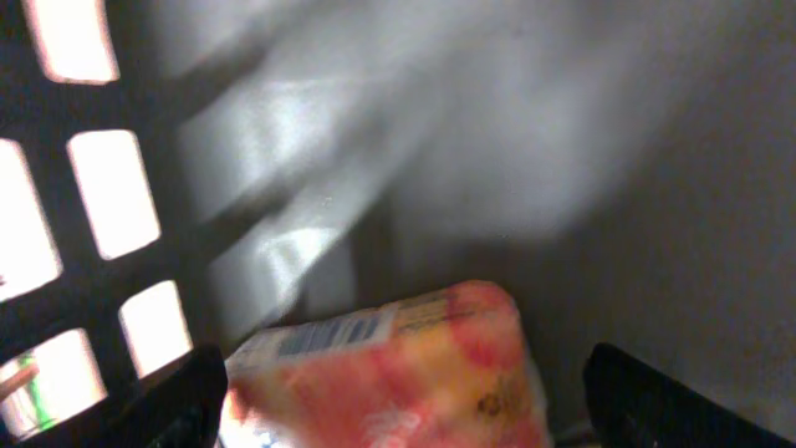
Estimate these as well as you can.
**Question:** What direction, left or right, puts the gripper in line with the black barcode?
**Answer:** left

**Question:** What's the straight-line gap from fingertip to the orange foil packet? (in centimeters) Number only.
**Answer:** 1.0

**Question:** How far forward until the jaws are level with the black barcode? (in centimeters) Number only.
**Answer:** 0.7

